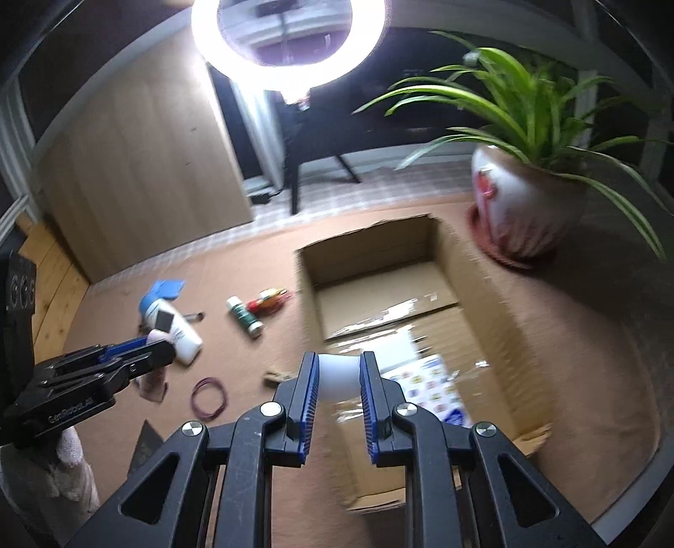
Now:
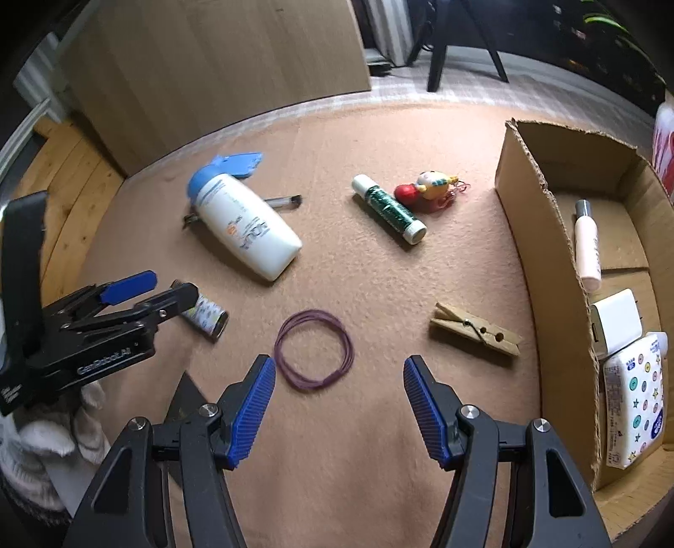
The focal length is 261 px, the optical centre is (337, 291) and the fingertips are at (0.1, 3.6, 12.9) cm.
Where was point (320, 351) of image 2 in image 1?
[212, 399]
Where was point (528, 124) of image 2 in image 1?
[312, 246]
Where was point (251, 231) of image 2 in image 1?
[175, 336]
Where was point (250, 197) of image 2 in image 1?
[175, 314]
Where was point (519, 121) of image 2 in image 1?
[305, 249]
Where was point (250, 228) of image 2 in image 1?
[175, 334]
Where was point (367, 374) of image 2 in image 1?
[235, 408]
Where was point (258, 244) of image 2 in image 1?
[180, 343]
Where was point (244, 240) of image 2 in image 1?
[172, 341]
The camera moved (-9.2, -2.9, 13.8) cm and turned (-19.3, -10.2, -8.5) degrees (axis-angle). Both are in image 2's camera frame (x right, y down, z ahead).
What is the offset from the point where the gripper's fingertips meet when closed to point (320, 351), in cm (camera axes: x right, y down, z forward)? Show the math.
In image 1: (212, 399)
Lens distortion: too large to triangulate
Depth ~ 16.4 cm
Right of the camera = (x - centre x) * depth / focal length = (320 - 337) * 16.4 / 261 = -1.1 cm
Down from the camera = (y - centre y) * depth / focal length = (351 - 291) * 16.4 / 261 = 3.8 cm
From the fingertips = (right, down, depth) - fingertips = (-1.1, 3.8, 16.4) - (0.1, 3.6, 12.9) = (-1.2, 0.2, 3.5) cm
Is that point where the fingertips would close? no
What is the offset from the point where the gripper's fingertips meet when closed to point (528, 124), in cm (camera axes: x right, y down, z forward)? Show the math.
In image 1: (312, 246)
Lens distortion: too large to triangulate
Depth ~ 11.2 cm
Right of the camera ~ 12.9 cm
Down from the camera ~ -11.3 cm
From the fingertips = (right, down, depth) - fingertips = (12.9, -11.3, 11.2) - (0.1, 3.6, 12.9) = (12.8, -14.9, -1.7) cm
Is that point where the fingertips would close? no
